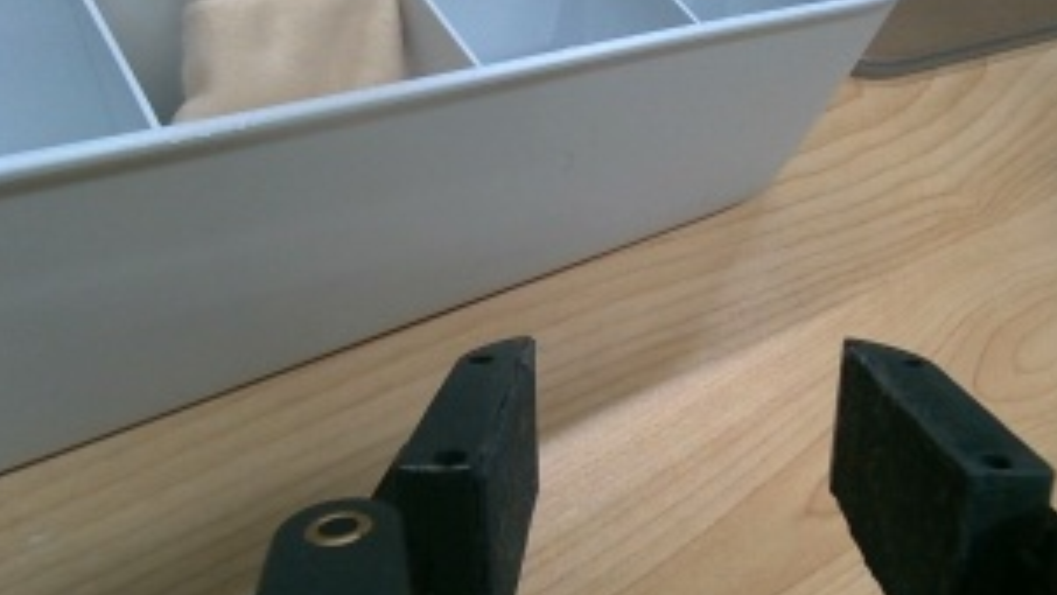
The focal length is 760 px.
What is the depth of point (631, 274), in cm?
21.2
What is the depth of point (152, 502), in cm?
14.7
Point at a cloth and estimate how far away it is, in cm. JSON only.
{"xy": [292, 29], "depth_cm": 15.3}
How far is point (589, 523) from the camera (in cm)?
16.9
